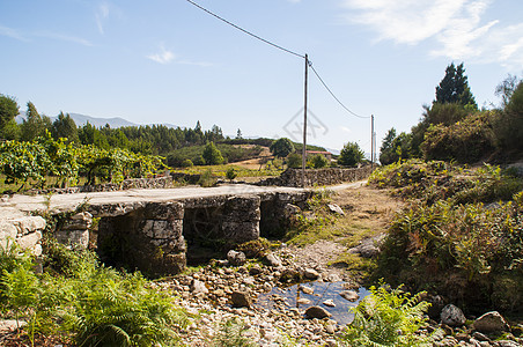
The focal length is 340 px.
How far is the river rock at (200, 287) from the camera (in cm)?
704.3
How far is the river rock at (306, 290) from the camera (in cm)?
729.1
